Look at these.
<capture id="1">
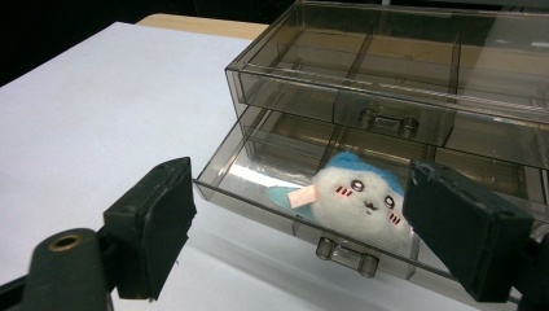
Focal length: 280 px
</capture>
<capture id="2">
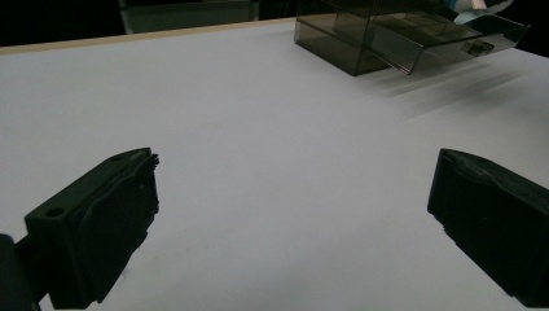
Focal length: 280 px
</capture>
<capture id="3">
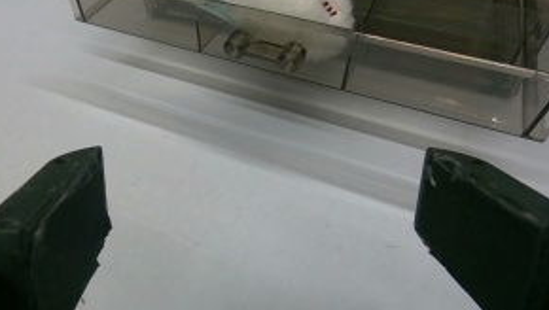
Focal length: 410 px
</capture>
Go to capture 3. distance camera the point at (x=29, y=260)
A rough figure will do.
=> Roughly 2 inches
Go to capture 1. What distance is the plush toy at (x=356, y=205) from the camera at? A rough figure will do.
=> Roughly 6 inches
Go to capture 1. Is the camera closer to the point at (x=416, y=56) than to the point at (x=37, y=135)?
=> Yep
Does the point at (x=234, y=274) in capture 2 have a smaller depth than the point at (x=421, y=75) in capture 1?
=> Yep
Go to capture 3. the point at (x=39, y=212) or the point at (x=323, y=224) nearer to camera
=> The point at (x=39, y=212)
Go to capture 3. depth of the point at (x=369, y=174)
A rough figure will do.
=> Roughly 8 inches
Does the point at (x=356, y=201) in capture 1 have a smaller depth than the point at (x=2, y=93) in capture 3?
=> Yep
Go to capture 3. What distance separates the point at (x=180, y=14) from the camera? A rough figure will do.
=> Roughly 7 inches
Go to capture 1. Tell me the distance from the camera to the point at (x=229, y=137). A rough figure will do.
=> Roughly 9 inches
